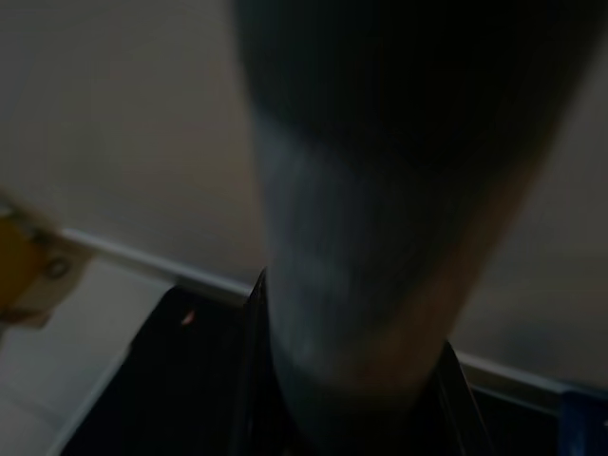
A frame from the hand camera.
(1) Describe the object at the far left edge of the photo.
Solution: a blurry yellow object, partly cut off
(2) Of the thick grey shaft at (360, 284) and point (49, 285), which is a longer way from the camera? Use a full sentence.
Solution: Comparing the thick grey shaft at (360, 284) with point (49, 285), the object at greater depth is point (49, 285).
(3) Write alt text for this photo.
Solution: A dim, blurry close-up of a thick grey cylindrical shape in front of a pale wall, with a yellow object off to the left.
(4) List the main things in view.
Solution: thick grey cylindrical shape, yellow object, pale wall, white surface, black surface, dark blue object
